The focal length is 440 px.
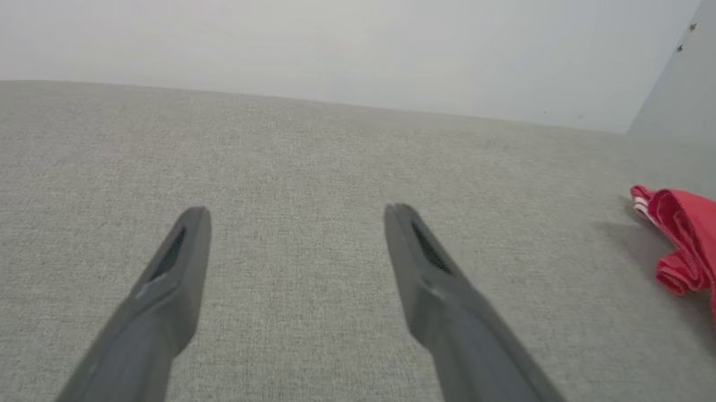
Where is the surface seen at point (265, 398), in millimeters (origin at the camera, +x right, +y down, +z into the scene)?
(-43, 92, 209)

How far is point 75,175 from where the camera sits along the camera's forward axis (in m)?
0.30

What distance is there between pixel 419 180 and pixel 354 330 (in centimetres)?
16.0

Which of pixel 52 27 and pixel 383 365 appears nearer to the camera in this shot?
pixel 383 365

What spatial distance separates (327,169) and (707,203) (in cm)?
26.6

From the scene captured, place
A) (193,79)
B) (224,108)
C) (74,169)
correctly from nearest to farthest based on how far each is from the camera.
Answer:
(74,169), (224,108), (193,79)

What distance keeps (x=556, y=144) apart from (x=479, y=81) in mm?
290

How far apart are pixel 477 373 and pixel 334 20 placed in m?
0.63

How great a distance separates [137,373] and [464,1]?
696 mm

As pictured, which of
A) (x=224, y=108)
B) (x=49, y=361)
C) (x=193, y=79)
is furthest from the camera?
(x=193, y=79)

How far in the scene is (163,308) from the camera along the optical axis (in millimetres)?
74

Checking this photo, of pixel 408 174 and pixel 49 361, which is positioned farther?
pixel 408 174

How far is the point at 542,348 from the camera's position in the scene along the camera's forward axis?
264mm

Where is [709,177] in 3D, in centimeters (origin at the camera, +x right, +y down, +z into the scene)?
(36.2, -2.6, 48.8)

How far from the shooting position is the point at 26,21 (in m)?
0.53

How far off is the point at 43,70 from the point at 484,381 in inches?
28.58

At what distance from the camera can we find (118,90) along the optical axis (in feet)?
1.40

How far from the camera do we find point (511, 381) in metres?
0.07

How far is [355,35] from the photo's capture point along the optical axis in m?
0.64

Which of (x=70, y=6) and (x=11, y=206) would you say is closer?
(x=11, y=206)

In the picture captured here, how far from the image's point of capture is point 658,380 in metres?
0.27

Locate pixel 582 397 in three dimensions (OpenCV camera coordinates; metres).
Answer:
(0.114, 0.100, 0.248)

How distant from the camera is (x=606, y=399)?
0.822 ft
